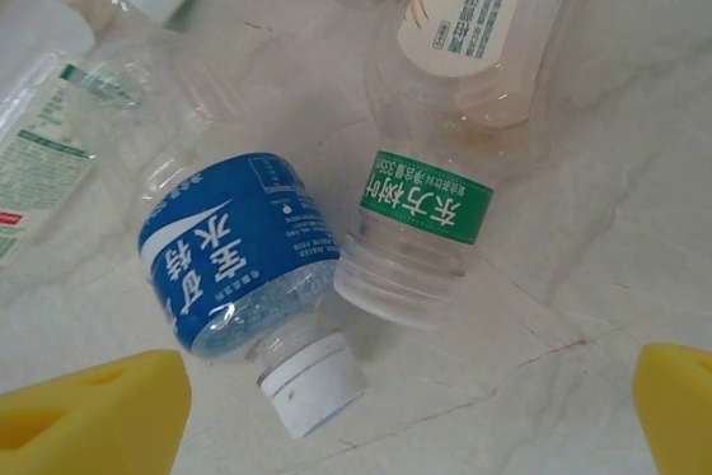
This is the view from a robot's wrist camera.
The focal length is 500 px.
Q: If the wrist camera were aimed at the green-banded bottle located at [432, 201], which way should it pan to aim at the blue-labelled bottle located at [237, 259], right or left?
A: Left.
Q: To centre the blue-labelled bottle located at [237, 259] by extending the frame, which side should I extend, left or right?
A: Left.
